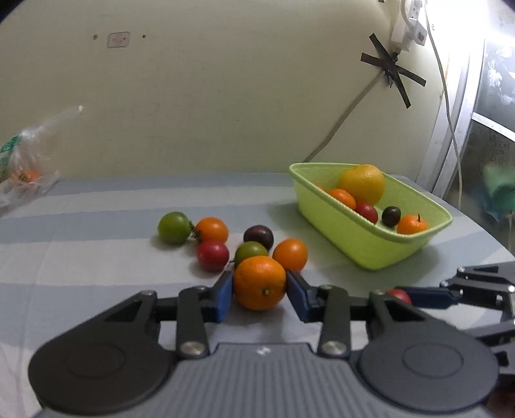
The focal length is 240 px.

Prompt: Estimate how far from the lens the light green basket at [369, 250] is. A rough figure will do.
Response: 0.19 meters

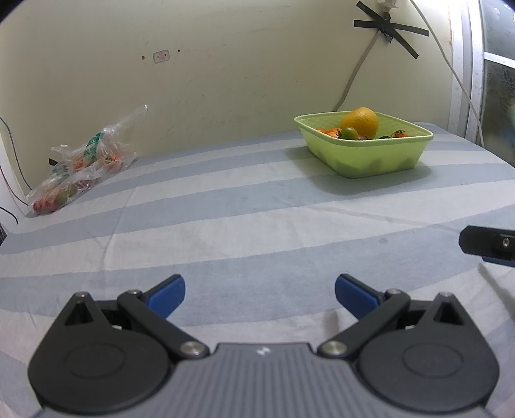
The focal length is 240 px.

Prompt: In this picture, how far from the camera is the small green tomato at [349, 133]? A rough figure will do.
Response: 0.28 meters

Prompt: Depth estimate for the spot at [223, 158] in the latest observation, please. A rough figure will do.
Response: 0.40 meters

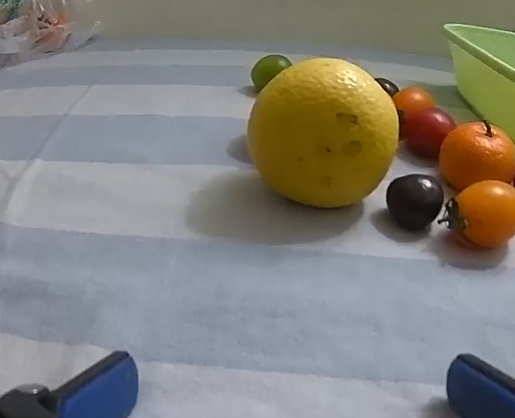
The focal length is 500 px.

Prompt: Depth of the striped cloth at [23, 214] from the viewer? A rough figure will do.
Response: 0.22 meters

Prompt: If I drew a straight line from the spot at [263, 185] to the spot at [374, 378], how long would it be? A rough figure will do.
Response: 0.12 meters

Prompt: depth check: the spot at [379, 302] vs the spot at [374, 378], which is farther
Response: the spot at [379, 302]

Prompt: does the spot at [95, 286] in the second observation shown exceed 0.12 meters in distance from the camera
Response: yes

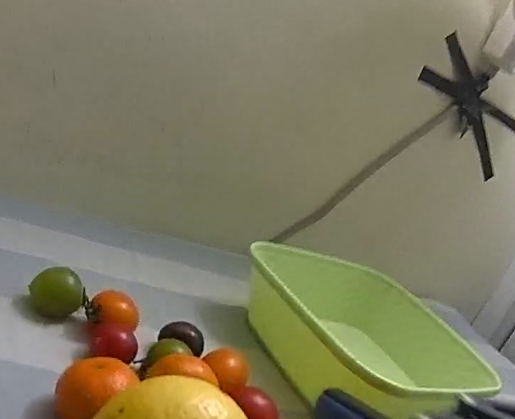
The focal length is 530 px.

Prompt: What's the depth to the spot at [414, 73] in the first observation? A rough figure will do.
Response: 0.40 meters

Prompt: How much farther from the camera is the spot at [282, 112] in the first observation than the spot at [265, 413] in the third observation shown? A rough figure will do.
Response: 0.24 meters

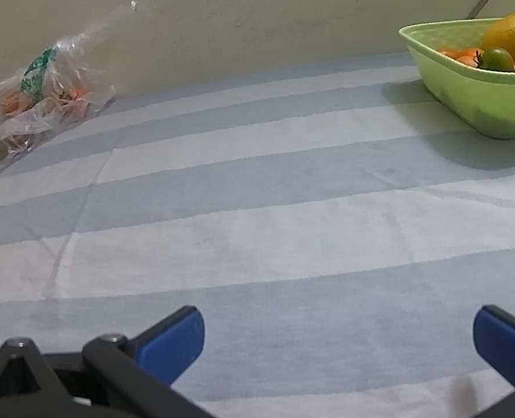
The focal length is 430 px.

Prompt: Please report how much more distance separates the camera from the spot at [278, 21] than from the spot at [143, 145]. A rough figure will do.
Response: 0.10 meters

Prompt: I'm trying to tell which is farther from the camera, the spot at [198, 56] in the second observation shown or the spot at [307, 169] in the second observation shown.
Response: the spot at [198, 56] in the second observation shown

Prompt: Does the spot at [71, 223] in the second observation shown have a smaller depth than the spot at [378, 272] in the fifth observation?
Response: no

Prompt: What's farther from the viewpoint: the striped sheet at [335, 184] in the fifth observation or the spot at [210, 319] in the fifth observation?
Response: the striped sheet at [335, 184] in the fifth observation

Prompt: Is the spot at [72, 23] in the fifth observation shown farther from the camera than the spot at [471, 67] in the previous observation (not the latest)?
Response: no

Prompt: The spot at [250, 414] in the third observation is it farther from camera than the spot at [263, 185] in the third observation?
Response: no

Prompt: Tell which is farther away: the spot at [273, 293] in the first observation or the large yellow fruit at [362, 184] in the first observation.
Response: the large yellow fruit at [362, 184] in the first observation

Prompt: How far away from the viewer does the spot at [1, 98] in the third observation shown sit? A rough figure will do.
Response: 0.36 meters

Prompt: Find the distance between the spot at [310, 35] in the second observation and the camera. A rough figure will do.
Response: 0.38 meters

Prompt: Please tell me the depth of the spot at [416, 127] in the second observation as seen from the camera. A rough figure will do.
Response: 0.29 meters

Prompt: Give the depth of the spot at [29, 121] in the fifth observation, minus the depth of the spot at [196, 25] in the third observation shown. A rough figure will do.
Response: -0.07 meters

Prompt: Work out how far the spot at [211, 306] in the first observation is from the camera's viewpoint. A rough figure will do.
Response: 0.10 meters

